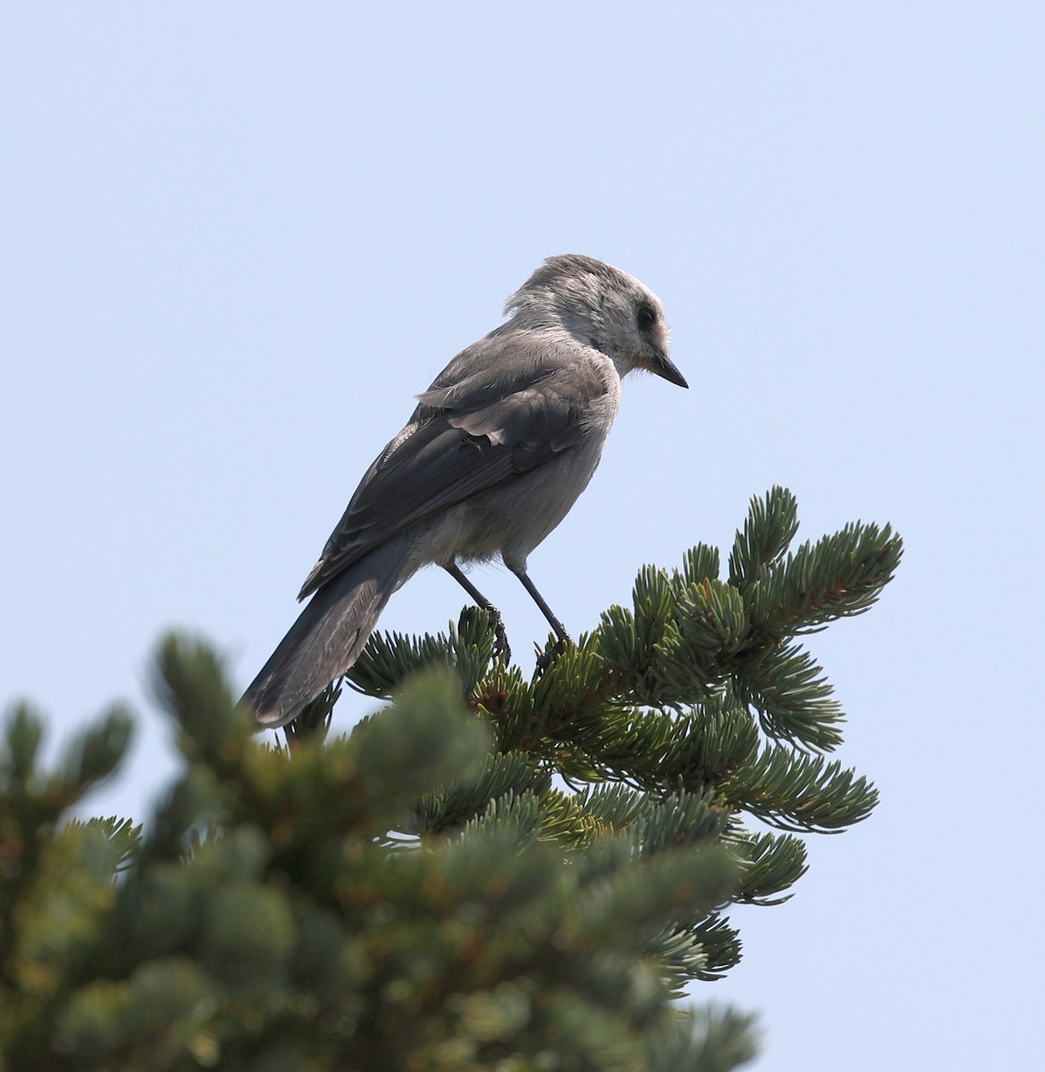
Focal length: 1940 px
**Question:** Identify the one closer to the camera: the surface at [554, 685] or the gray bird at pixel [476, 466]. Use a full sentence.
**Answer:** Between the surface at [554, 685] and the gray bird at pixel [476, 466], the one that comes first in depth is the surface at [554, 685].

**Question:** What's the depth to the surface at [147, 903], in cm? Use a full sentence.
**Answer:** The surface at [147, 903] has a depth from the camera of 35.4cm.

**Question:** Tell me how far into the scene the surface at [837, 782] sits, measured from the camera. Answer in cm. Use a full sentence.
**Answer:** From where the picture was taken, the surface at [837, 782] is about 51.5cm away.

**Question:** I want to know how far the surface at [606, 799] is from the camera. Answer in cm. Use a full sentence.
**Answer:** The surface at [606, 799] is at a depth of 50.2cm.

